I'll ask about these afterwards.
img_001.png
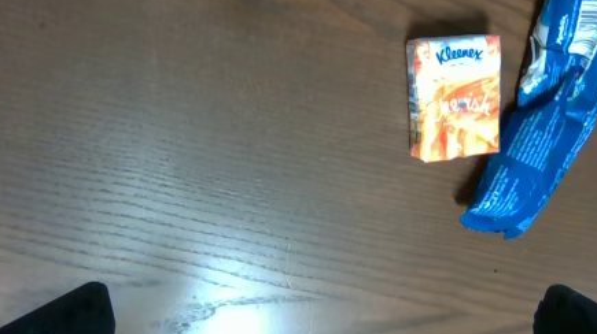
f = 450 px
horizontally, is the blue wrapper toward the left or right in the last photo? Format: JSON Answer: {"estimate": "right"}
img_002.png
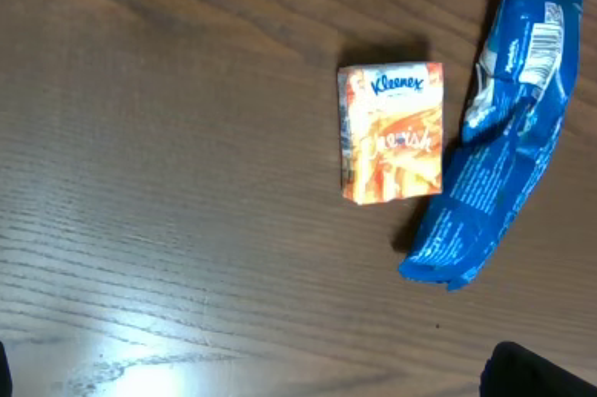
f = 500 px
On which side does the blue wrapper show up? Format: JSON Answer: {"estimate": "right"}
